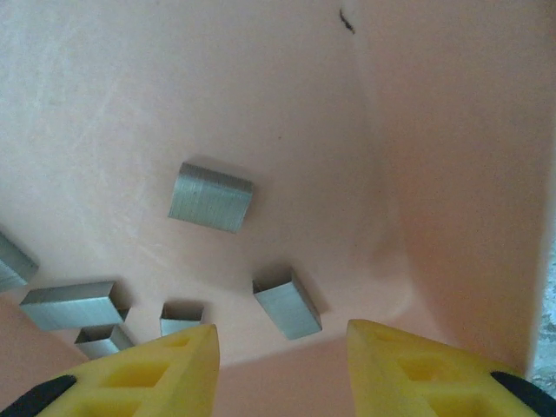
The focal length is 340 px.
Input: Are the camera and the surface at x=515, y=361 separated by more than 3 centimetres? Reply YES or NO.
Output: YES
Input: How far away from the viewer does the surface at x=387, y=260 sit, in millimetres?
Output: Maybe 102 millimetres.
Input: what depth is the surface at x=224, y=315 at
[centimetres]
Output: The depth is 11.3 centimetres.
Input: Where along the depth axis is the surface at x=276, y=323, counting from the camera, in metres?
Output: Roughly 0.111 metres from the viewpoint.
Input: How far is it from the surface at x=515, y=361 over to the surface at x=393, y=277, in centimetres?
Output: Around 4.2 centimetres.
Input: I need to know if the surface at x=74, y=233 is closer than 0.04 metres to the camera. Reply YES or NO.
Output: NO
